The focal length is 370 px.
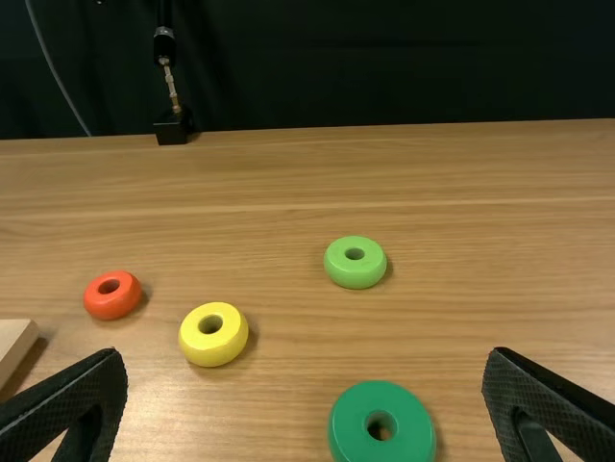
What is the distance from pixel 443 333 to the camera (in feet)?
0.886

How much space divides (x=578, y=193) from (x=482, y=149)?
13.4cm

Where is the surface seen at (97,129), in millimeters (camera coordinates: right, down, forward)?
(-388, -197, 705)

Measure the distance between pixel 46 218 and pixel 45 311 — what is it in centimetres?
16.4

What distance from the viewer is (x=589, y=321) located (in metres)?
0.271

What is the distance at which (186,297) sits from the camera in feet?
1.030

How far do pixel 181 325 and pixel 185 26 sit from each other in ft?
1.706

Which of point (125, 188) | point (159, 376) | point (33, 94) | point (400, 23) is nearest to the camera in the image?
point (159, 376)

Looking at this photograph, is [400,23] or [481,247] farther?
[400,23]

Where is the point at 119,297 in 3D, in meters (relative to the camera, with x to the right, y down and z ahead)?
(-0.143, 0.051, 0.291)

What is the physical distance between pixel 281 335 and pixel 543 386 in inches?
8.70

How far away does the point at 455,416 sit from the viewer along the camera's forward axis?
0.728 feet

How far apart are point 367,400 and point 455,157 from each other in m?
0.378

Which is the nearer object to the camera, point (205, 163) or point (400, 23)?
point (205, 163)

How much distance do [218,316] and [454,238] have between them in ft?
0.757

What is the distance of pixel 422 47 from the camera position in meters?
0.587

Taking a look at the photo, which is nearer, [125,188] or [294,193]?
[294,193]

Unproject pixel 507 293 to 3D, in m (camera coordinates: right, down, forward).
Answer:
(0.166, 0.048, 0.298)

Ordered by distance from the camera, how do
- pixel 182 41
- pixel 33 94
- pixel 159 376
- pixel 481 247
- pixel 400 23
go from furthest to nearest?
pixel 33 94 > pixel 182 41 > pixel 400 23 > pixel 481 247 > pixel 159 376

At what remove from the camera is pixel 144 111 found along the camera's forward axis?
676mm

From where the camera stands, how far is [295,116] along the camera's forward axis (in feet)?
2.181

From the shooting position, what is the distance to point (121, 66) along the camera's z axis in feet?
2.091

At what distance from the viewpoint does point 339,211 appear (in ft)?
1.325
